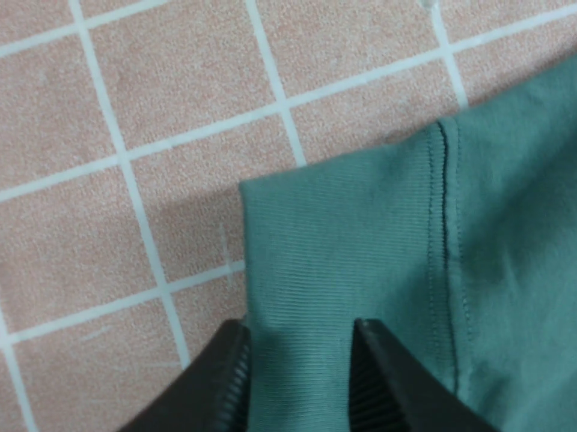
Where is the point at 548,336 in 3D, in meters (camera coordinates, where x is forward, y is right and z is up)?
(0.137, 0.065, -0.031)

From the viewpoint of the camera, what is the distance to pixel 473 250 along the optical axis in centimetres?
13.8

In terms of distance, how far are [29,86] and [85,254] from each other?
1.93 inches

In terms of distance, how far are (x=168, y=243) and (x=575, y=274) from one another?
105 mm

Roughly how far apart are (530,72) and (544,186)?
32 millimetres

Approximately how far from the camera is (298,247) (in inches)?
5.23

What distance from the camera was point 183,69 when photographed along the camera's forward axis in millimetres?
150

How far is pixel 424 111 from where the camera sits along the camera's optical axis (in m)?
0.148

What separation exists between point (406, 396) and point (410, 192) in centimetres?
6.4

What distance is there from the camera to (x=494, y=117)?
0.143 m

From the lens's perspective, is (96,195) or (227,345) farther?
(96,195)

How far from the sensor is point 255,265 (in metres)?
0.132

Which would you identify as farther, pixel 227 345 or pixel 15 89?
pixel 15 89

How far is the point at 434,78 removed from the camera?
0.488ft

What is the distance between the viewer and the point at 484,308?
0.133 metres

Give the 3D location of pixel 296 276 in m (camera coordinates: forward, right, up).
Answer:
(0.132, 0.002, -0.015)

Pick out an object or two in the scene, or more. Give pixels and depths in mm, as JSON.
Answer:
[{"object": "ribbed cuff", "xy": [336, 240], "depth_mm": 134}]
